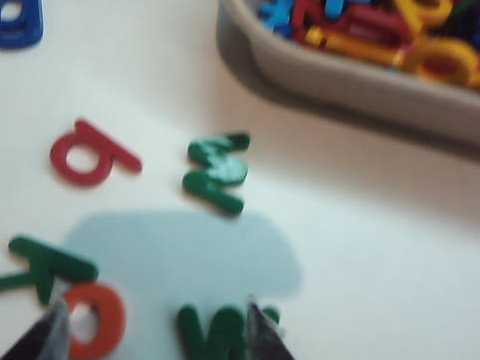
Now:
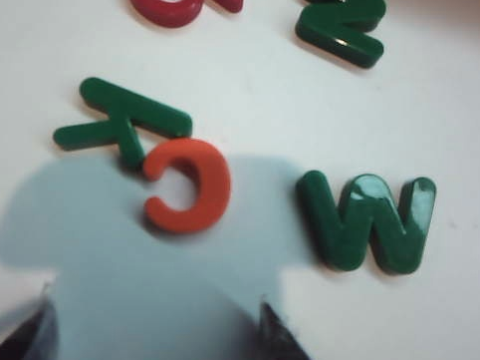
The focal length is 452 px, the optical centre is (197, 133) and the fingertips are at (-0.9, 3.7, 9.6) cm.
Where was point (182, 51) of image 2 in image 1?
[93, 208]
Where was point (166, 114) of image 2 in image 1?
[77, 264]
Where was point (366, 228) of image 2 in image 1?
[226, 352]
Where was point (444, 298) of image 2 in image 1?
out of view
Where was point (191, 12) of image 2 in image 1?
[101, 177]
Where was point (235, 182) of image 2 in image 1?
[129, 315]
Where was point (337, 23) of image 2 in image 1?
[210, 183]
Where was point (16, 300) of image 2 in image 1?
out of view
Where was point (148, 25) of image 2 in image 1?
[67, 187]
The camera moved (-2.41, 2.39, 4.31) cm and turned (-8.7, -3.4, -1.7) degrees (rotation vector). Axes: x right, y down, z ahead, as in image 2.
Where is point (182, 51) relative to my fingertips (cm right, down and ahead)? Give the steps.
In image 1: (93, 208)
Lens distortion: small
With the camera's turn undone = (93, 208) rotated by (8.7, 3.4, 1.7) degrees = (121, 136)
Shift in y = 136 − 51 = 85 px
Pixels from centre = 136 − 133 = 3 px
Depth = (focal length × move down − pixels from centre × move ahead) / shift = (452 × 2.39 − 3 × 4.31) / 85 = (1080.28 − 12.93) / 85 = 1067.35 / 85 = 12.6 cm
Right of the camera = (x − centre x) × depth / focal length = (182 − 197) × 12.6 / 452 = -0.4 cm
Down from the camera = (y − centre y) × depth / focal length = (51 − 133) × 12.6 / 452 = -2.3 cm
From the fingertips = (right, down, depth) − fingertips = (-0.4, -2.3, 12.6) − (-0.9, 3.7, 9.6) = (0.5, -6.0, 3.0) cm
Is that point where the fingertips would close? no
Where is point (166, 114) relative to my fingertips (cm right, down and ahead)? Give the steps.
In image 1: (77, 264)
Lens distortion: small
With the camera's turn undone = (77, 264) rotated by (8.7, 3.4, 1.7) degrees = (106, 188)
Shift in y = 188 − 114 = 74 px
Pixels from centre = 188 − 133 = 55 px
Depth = (focal length × move down − pixels from centre × move ahead) / shift = (452 × 2.39 − 55 × 4.31) / 74 = (1080.28 − 237.05) / 74 = 843.23 / 74 = 11.4 cm
Right of the camera = (x − centre x) × depth / focal length = (166 − 197) × 11.4 / 452 = -0.8 cm
Down from the camera = (y − centre y) × depth / focal length = (114 − 133) × 11.4 / 452 = -0.5 cm
From the fingertips = (right, down, depth) − fingertips = (-0.8, -0.5, 11.4) − (-0.9, 3.7, 9.6) = (0.1, -4.2, 1.8) cm
Is that point where the fingertips would close? no
